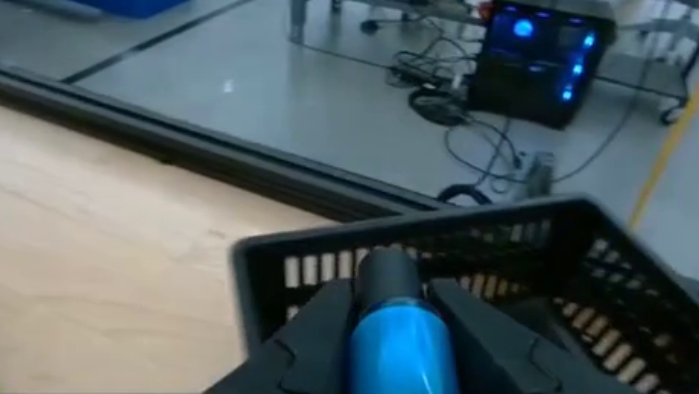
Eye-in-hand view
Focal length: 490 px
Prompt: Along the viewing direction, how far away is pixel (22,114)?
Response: About 0.33 meters.

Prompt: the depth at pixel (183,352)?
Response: About 0.20 meters.

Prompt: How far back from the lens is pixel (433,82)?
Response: About 2.37 meters.

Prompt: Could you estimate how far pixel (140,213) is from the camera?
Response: About 0.26 meters.

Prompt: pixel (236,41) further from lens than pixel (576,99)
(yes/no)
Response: Yes.

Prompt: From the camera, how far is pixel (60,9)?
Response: About 2.77 meters.

